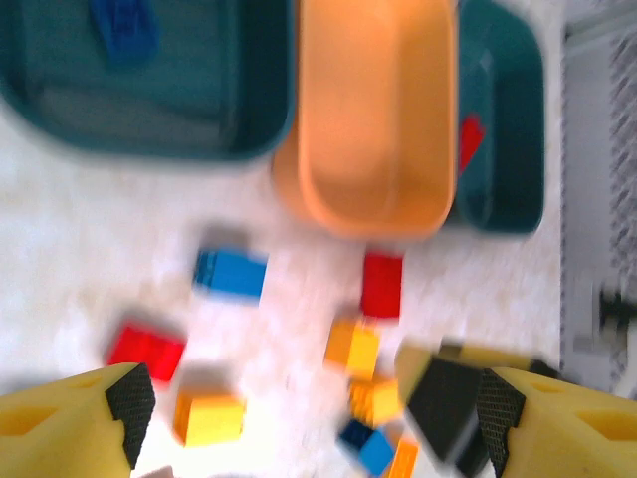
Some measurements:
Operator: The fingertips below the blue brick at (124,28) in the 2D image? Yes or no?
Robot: Yes.
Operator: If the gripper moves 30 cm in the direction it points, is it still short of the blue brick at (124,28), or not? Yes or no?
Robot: No
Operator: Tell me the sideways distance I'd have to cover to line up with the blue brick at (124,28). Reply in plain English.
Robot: That's 11.8 cm to the left.
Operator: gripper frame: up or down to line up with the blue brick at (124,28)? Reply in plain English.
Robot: Go up.
